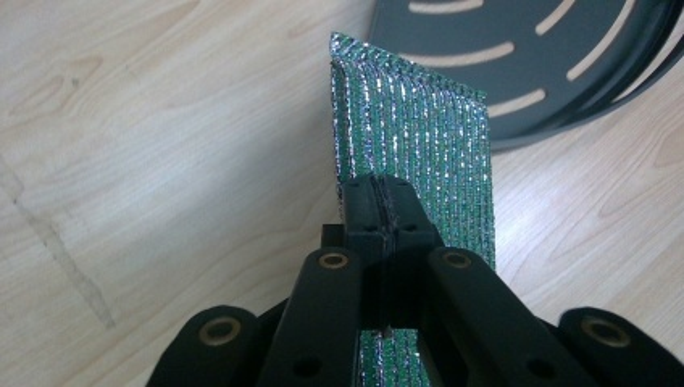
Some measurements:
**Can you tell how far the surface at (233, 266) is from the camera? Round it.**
21 centimeters.

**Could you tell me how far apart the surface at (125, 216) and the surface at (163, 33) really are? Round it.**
12 centimeters.

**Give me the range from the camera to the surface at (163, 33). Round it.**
23 centimeters.

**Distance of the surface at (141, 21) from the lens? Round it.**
23 centimeters.

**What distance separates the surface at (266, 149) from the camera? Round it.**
22 centimeters.

